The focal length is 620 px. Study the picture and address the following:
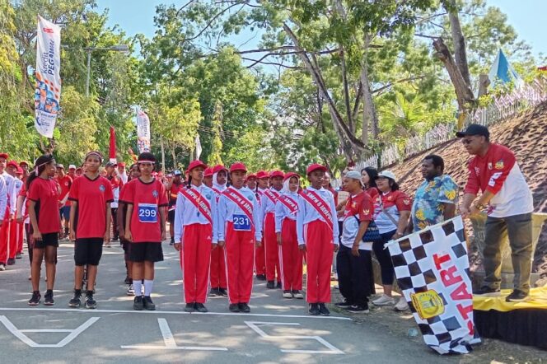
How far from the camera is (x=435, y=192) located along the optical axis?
7.60m

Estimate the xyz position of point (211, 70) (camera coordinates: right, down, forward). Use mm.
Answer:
(-2271, -4076, 22750)

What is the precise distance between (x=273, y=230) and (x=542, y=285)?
16.4 ft

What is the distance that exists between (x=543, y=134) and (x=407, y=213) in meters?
5.68

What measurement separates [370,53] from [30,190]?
17985mm

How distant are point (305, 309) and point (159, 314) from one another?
2.15m

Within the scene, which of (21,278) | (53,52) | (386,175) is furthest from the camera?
(53,52)

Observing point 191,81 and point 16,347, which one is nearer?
point 16,347

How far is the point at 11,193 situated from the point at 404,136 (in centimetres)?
1402

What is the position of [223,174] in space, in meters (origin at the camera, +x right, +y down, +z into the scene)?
(-0.76, -0.12, 9.45)

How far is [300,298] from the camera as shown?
32.8 feet

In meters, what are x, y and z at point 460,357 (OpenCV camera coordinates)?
(1.89, 1.77, 6.30)

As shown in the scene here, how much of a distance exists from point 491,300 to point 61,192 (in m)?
11.5

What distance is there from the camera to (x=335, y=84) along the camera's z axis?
29.1m

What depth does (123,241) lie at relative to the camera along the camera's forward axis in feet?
34.2

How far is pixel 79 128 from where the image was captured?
102 feet

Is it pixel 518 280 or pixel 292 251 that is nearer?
pixel 518 280

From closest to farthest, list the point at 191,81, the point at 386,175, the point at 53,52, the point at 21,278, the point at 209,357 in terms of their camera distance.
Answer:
the point at 209,357
the point at 386,175
the point at 21,278
the point at 53,52
the point at 191,81

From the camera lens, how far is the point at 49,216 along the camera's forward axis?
27.7 ft

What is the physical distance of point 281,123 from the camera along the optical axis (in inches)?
1348

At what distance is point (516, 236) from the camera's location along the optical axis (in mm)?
6781

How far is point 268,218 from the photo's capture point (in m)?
11.7
